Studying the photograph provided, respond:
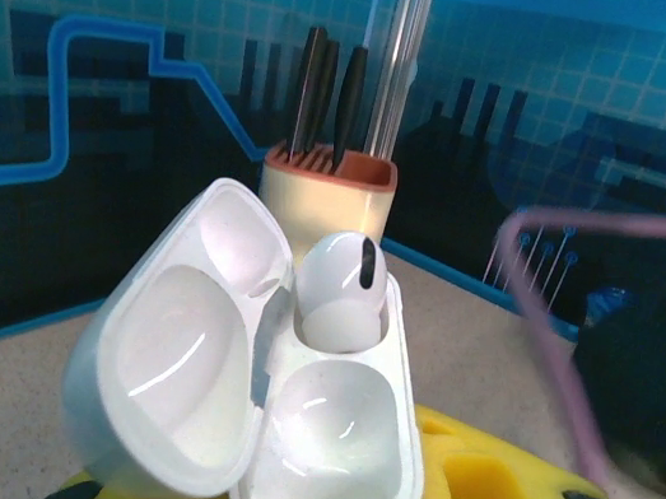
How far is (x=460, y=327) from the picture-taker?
667 millimetres

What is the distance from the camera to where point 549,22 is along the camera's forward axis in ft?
2.292

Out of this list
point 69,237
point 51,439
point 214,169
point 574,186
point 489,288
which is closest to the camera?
point 51,439

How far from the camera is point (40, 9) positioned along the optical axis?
419mm

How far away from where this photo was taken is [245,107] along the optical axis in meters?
0.642

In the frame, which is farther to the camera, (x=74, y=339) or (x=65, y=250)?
(x=65, y=250)

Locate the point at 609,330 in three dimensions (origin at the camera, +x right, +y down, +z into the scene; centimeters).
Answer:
(9.3, 2.7, 16.7)

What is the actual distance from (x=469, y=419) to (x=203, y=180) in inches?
16.66

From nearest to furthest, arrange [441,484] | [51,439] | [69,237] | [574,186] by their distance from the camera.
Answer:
1. [441,484]
2. [51,439]
3. [69,237]
4. [574,186]

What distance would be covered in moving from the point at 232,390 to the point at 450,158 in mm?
814

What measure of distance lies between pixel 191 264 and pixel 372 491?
0.120ft

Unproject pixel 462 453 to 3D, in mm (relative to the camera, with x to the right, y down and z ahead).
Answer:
(18, 28, 69)

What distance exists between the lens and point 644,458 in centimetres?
13.5

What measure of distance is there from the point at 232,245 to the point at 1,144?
46.4 cm

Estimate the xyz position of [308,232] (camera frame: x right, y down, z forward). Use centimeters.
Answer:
(-2.4, -1.6, 47.9)

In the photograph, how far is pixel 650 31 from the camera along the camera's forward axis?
633 millimetres

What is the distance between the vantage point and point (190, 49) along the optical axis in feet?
1.796

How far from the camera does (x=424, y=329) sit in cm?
64.7

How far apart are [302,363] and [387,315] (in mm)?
18

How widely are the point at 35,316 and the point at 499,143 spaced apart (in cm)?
67.6

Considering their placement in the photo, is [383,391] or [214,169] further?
[214,169]

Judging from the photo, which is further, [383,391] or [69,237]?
[69,237]

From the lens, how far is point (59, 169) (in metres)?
0.485
